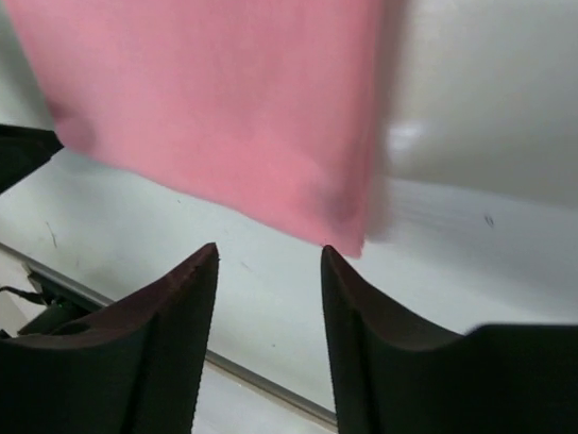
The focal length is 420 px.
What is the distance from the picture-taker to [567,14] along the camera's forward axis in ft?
0.333

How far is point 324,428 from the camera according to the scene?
0.310m

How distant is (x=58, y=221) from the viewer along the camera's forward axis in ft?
1.296

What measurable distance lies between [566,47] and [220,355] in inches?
13.07

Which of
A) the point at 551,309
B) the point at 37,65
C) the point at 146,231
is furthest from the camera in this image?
the point at 146,231

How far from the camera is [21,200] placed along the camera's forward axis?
42.0 centimetres

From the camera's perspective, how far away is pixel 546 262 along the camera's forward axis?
0.145 m

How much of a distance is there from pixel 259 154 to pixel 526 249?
0.112m

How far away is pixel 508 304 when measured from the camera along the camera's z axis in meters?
0.164

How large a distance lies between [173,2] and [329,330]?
14.0 centimetres

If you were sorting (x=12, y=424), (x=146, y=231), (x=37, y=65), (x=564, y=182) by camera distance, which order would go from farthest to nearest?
(x=146, y=231)
(x=37, y=65)
(x=564, y=182)
(x=12, y=424)

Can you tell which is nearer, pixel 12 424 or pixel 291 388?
pixel 12 424

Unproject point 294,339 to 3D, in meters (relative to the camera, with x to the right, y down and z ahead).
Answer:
(0.004, 0.079, 0.273)

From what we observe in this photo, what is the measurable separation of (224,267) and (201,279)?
148 millimetres

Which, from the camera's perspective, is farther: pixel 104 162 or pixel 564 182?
pixel 104 162

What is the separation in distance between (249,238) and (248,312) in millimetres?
74

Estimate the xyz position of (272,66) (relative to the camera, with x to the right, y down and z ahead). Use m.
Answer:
(-0.006, -0.057, 0.157)

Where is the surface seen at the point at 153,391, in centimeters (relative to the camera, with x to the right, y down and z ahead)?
(-2.6, 3.4, 8.2)

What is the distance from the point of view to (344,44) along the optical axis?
13.6cm

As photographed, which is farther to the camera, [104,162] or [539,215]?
[104,162]

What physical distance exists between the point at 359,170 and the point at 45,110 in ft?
0.768

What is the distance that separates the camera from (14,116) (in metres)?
0.313

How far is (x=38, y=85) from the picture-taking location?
263 millimetres
